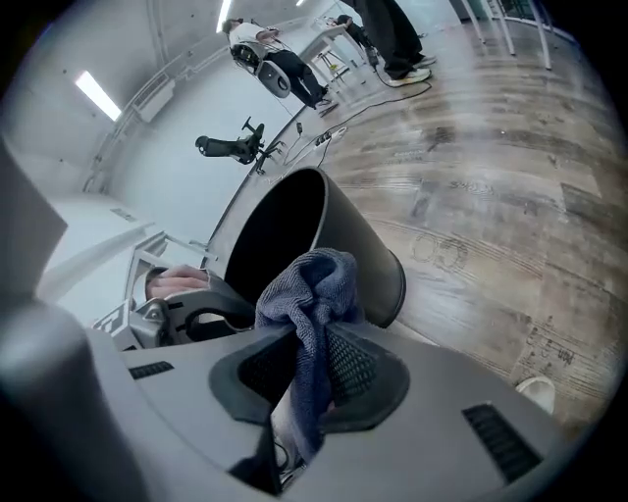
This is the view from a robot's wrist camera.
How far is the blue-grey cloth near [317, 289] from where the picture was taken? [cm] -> 10.8
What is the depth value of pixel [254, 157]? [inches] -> 72.6
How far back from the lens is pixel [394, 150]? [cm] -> 41.6
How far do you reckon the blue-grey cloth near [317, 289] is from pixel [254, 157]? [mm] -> 2354
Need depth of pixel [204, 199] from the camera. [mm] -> 2648
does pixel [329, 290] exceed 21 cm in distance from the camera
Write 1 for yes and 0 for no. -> 0
